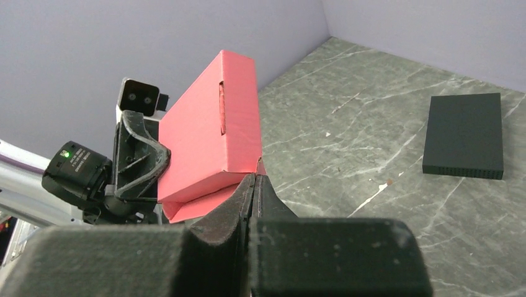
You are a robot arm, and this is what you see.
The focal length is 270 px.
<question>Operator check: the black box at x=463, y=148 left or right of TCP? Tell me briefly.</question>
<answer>Right, no doubt.</answer>
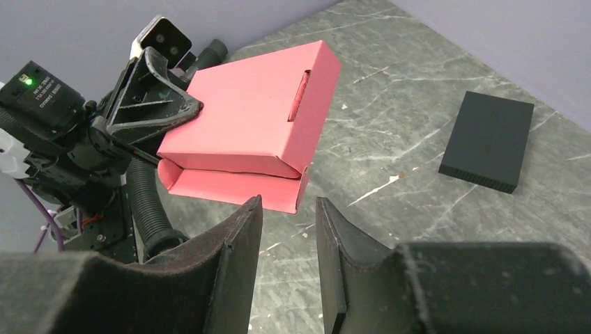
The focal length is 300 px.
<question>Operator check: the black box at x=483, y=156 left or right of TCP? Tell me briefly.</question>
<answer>Right, no doubt.</answer>
